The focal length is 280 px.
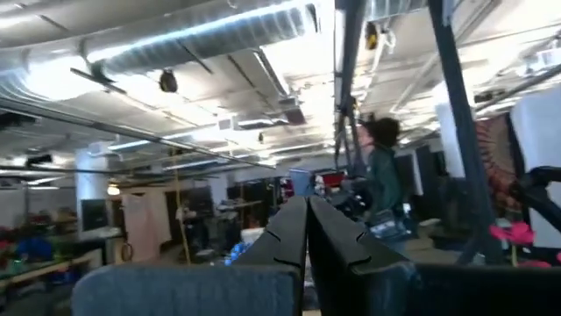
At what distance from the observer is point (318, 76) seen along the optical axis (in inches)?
156.44

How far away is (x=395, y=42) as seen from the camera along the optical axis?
11.365 ft

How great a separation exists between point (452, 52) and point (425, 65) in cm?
376.7

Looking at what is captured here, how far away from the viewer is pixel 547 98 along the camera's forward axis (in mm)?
2090

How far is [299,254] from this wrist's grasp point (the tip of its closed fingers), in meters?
0.05

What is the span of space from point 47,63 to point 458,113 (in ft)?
11.61

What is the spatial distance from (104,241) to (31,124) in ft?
6.46

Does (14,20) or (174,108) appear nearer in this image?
(14,20)

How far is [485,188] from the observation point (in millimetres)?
732

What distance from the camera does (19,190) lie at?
4.59 meters

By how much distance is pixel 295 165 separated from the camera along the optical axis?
561.8 cm

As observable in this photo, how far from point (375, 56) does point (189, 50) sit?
2371 mm

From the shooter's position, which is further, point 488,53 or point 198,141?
point 198,141

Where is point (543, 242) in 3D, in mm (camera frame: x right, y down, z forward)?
(2255, 712, 2432)

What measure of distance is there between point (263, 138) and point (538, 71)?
4.39m

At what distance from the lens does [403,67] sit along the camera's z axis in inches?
158.23

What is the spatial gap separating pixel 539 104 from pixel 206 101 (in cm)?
385.4

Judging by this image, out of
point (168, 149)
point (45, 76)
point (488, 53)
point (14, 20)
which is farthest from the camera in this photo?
point (168, 149)

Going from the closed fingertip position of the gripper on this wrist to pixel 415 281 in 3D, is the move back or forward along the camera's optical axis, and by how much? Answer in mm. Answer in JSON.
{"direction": "back", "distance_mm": 73}

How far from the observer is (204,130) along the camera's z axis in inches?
207.19

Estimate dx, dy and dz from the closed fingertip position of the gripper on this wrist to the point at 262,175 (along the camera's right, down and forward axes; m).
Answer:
(-0.402, 0.290, 5.520)

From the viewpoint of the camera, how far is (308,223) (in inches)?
3.48

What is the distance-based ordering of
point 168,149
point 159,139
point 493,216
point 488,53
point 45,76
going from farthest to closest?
point 168,149 → point 159,139 → point 488,53 → point 45,76 → point 493,216

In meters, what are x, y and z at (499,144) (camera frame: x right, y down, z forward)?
(2.172, -0.159, 2.814)

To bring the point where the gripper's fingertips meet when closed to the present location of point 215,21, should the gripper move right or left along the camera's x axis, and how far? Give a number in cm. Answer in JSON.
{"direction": "left", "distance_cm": 58.6}

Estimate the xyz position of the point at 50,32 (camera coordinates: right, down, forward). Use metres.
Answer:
(-2.154, -1.182, 2.610)

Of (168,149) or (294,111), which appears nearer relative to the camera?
(294,111)
